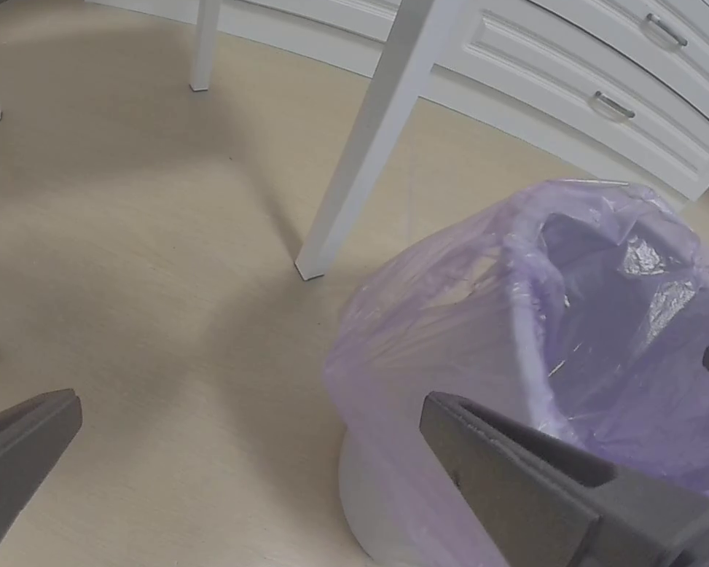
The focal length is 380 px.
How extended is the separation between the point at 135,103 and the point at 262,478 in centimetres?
51.0

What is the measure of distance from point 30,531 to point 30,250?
26.1 centimetres

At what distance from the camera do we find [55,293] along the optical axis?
0.279m

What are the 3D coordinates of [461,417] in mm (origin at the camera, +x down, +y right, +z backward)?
(34, 27, -96)

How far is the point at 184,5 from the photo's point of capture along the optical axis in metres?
0.590

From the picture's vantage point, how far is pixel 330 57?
689mm

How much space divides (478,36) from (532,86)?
0.507ft

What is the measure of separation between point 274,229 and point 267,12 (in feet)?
1.681

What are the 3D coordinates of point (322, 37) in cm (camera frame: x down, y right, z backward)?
(-48.4, -4.2, -65.4)

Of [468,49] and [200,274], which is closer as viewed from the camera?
[200,274]

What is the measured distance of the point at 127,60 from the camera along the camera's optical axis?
494mm

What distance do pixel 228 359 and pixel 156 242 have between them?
14.6 centimetres

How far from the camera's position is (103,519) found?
0.720ft

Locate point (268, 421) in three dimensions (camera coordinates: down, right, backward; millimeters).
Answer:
(118, -68, -311)

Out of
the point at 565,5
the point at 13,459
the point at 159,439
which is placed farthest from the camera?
the point at 565,5

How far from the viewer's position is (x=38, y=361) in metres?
0.247

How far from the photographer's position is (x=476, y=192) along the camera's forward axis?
61.2 centimetres

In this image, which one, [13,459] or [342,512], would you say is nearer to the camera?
[13,459]

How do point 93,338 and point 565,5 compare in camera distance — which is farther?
point 565,5

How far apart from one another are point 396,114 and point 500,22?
553 millimetres

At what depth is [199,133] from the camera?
0.459 metres

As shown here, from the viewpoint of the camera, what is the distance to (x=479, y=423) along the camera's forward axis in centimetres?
9.1

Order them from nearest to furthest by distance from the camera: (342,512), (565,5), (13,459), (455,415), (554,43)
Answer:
(13,459) → (455,415) → (342,512) → (565,5) → (554,43)
